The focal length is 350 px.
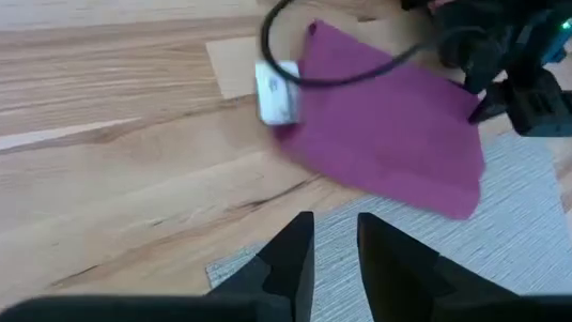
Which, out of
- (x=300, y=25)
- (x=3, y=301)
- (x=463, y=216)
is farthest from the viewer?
(x=463, y=216)

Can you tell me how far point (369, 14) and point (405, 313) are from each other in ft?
1.07

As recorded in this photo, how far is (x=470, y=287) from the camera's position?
0.06m

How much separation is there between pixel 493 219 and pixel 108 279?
393mm

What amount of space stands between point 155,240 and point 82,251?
41 millimetres

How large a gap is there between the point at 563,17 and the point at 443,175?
16.8 centimetres

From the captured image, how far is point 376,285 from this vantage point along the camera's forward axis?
8.3cm

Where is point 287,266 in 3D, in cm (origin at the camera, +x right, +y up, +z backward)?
(0.0, -2.1, -6.8)

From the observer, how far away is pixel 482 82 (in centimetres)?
31.7

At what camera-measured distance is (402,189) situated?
12.86 inches

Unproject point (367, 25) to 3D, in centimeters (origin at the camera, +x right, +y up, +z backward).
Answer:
(7.9, 13.1, -33.3)

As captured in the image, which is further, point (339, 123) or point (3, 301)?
point (339, 123)

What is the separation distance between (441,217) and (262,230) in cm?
20.0

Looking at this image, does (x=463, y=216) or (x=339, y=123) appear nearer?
(x=339, y=123)

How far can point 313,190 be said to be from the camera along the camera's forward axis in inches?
11.32

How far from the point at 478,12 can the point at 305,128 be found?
170 mm

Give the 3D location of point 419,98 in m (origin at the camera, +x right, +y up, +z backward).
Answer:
(0.139, 0.064, -0.353)

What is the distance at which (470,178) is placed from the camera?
1.228 ft

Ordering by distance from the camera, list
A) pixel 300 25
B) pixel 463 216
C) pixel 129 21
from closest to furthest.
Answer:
pixel 129 21 < pixel 300 25 < pixel 463 216

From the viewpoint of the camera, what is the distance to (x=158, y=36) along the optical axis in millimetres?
247

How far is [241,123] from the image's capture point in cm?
26.6

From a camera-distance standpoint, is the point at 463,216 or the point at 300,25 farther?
the point at 463,216

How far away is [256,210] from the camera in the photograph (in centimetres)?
26.4
